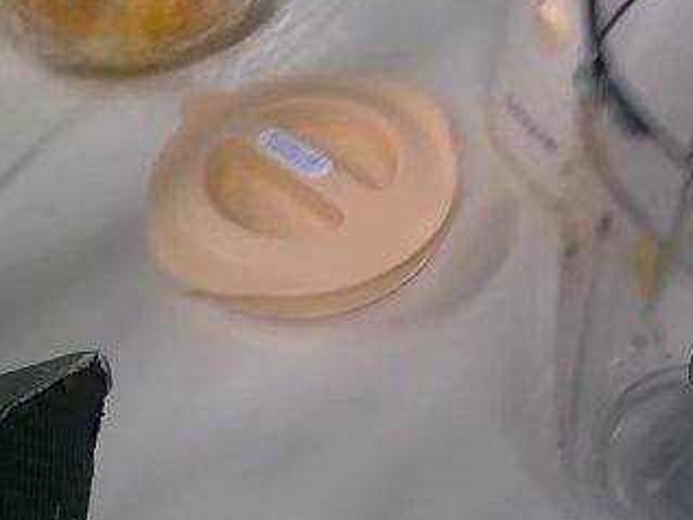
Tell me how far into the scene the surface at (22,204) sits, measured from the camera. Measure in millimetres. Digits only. 395
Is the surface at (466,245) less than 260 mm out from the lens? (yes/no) No.
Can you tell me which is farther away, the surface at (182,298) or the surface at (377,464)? surface at (182,298)
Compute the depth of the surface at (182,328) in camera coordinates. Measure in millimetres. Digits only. 342
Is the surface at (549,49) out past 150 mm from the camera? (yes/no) Yes.
